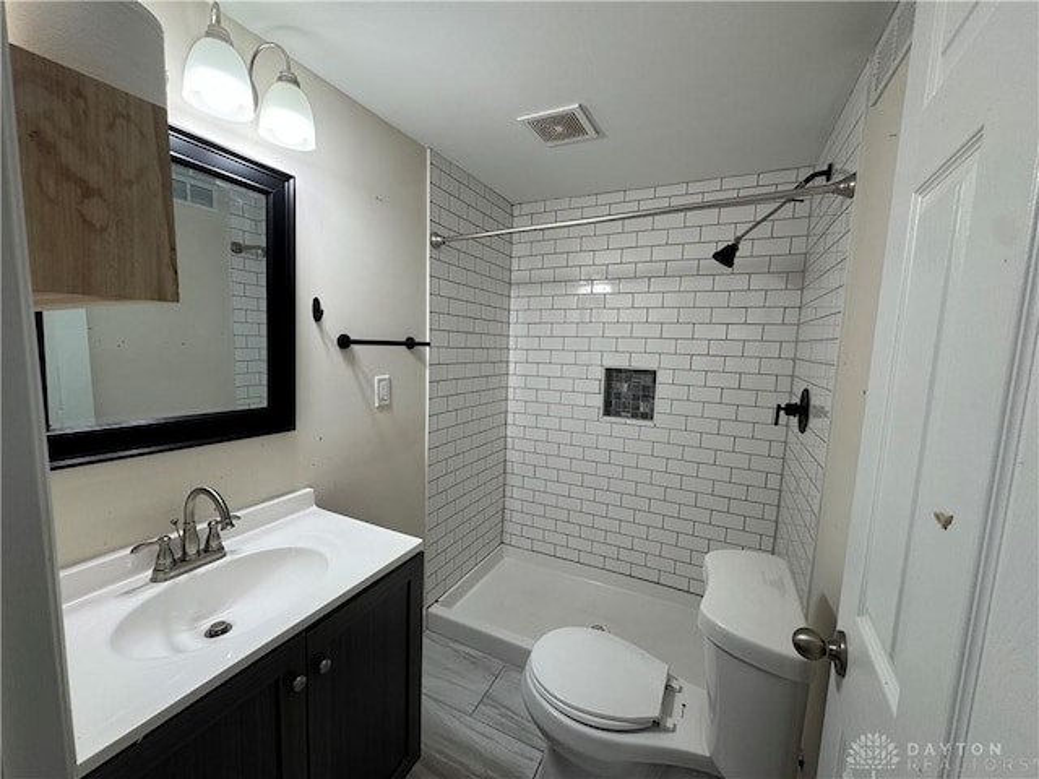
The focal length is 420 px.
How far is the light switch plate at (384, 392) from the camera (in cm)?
171.7
